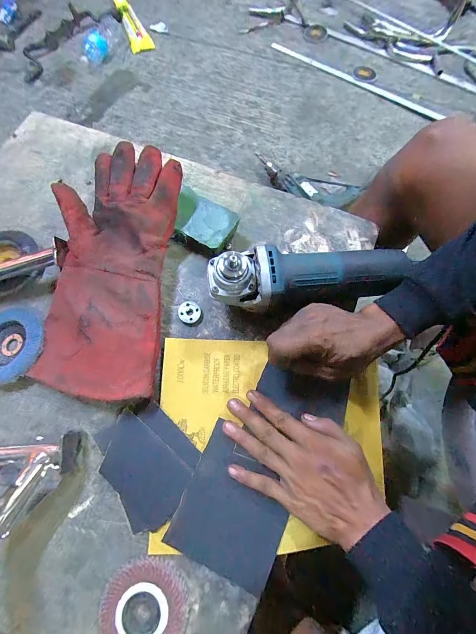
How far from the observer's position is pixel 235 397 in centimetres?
34.2

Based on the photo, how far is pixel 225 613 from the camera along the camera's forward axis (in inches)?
11.08

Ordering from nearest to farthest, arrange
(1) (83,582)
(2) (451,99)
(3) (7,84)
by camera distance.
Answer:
(1) (83,582), (2) (451,99), (3) (7,84)

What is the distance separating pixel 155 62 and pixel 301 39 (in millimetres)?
670

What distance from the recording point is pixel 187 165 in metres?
0.450

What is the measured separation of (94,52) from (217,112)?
64.9 cm

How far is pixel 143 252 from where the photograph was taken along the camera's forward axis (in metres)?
0.351

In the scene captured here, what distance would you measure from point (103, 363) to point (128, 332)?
4.4 centimetres

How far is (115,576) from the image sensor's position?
0.287m

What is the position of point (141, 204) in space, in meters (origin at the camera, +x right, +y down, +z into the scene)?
(-0.123, -0.143, 0.357)

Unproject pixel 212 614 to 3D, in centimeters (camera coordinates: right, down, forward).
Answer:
(-2.6, 29.9, 28.2)

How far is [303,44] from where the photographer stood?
1.250 metres

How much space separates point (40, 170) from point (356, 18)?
66.85 inches

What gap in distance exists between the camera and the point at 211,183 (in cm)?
44.2

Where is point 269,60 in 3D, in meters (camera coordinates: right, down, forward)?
(0.138, -1.120, 1.226)

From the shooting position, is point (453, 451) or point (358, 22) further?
point (358, 22)

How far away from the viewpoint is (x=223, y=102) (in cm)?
113.3

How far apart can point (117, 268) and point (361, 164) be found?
3.409 feet

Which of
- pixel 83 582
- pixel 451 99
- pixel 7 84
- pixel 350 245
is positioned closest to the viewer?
pixel 83 582

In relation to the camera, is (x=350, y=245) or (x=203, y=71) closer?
(x=350, y=245)

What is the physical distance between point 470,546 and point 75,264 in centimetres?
57.3

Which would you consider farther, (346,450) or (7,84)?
(7,84)

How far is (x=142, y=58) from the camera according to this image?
128.9 centimetres
